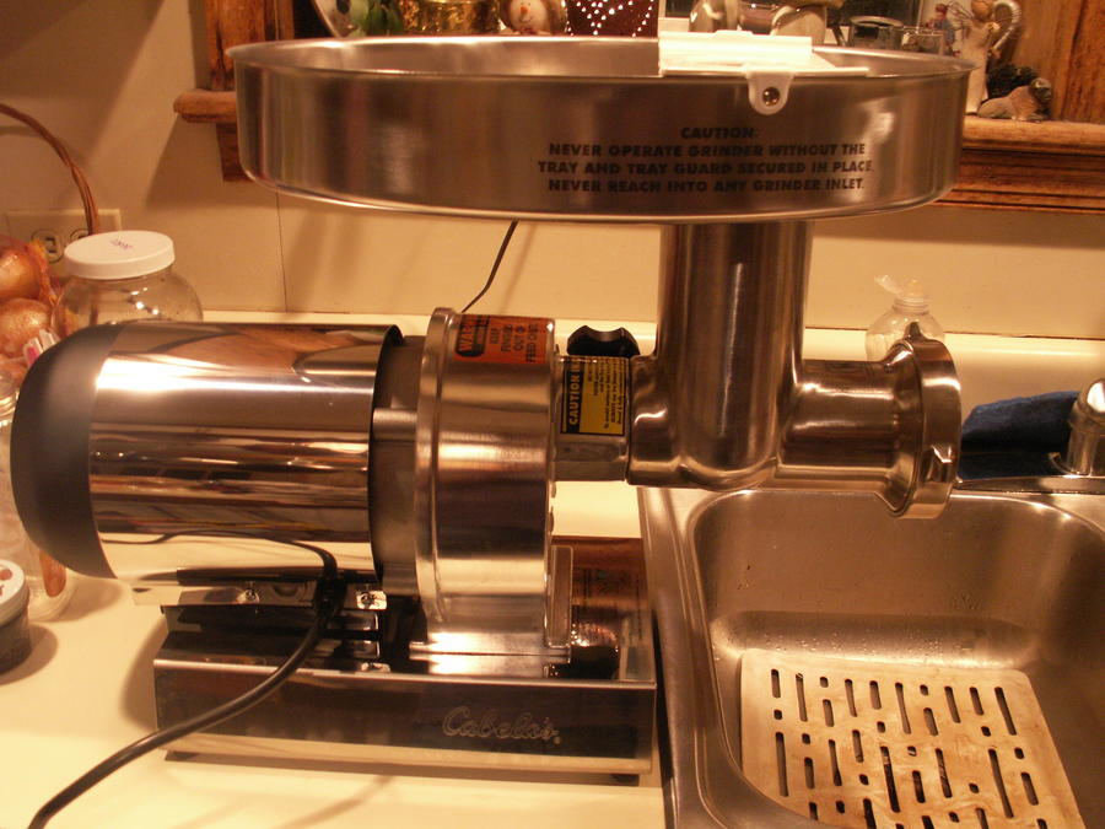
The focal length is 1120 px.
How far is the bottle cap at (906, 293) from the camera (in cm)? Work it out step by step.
Opposite edges: (878, 286), (928, 296)
Real size ≈ 4.5 cm
Size in the image = √((928 − 878)² + (296 − 286)²) = 51 px
Distance = focal length × real size ÷ size in the image = 1120 × 4.5 ÷ 51 = 98.8 cm
